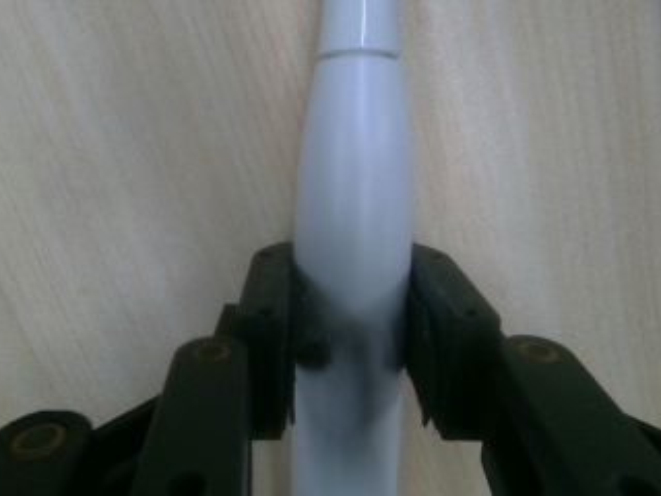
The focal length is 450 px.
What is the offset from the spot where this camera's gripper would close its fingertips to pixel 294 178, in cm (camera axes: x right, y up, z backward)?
(-1.1, 2.4, 0.2)

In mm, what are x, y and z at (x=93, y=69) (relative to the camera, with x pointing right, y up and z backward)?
(-56, 42, -102)

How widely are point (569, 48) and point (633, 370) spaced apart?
88mm

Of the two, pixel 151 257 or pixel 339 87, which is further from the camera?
pixel 151 257

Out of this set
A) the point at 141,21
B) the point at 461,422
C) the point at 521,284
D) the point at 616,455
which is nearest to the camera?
the point at 616,455

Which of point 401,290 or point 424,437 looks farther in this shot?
point 424,437

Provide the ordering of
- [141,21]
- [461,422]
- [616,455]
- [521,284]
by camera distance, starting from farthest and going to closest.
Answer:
[521,284], [141,21], [461,422], [616,455]

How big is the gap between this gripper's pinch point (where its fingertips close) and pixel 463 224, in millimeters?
34

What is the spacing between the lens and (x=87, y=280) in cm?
11.5

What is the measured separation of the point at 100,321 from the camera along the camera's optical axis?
0.118 m

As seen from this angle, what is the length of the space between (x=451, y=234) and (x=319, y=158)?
0.157 feet

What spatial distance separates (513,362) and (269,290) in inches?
1.59

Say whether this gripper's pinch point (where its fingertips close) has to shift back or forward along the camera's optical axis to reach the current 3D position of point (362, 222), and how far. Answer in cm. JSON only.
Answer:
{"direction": "back", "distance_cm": 2.9}

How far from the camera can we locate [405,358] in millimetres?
93

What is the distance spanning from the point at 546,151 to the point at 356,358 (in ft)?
0.228

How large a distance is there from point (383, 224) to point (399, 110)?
21 mm

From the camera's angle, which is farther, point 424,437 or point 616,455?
point 424,437

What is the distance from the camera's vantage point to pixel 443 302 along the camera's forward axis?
0.257 ft

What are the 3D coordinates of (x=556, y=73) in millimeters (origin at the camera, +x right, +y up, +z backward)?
(53, 41, -107)

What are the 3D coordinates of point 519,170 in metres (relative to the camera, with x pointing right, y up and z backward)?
(0.046, 0.019, -0.113)

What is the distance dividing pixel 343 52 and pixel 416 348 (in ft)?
0.187

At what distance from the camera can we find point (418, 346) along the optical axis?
0.086m

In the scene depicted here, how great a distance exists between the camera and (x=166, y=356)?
0.397 feet

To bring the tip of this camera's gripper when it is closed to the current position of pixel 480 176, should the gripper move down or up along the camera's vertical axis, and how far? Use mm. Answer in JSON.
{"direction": "up", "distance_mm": 24}

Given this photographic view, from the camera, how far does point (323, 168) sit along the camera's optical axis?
0.084 metres

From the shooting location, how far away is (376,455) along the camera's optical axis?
3.68 inches

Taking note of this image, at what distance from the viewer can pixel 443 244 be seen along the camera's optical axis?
117 mm
